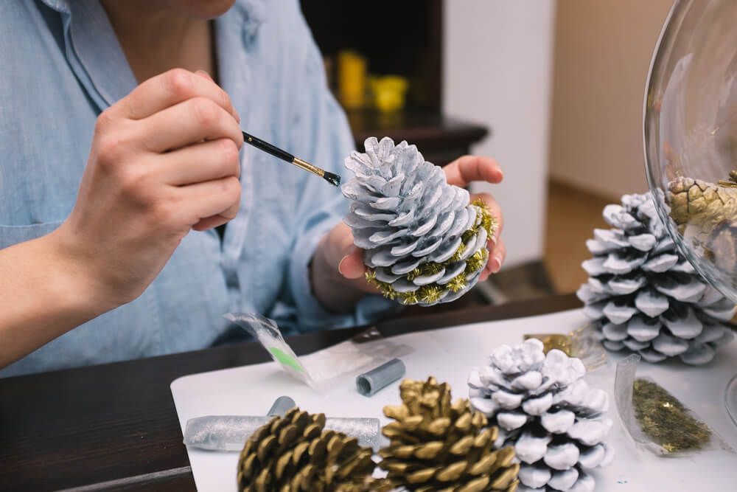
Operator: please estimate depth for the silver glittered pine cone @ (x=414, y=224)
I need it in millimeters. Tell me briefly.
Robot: It's 535 millimetres away.
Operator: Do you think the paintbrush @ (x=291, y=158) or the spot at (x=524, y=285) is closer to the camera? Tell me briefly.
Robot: I'd say the paintbrush @ (x=291, y=158).
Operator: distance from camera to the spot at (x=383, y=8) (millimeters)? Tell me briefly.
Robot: The camera is 1507 millimetres from the spot at (x=383, y=8).
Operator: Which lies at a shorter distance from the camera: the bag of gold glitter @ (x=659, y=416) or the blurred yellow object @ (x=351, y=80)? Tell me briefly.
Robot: I'd say the bag of gold glitter.
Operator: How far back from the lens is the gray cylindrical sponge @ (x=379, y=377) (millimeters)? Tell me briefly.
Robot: Roughly 566 millimetres from the viewpoint.
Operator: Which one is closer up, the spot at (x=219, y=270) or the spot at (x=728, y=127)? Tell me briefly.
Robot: That's the spot at (x=728, y=127).
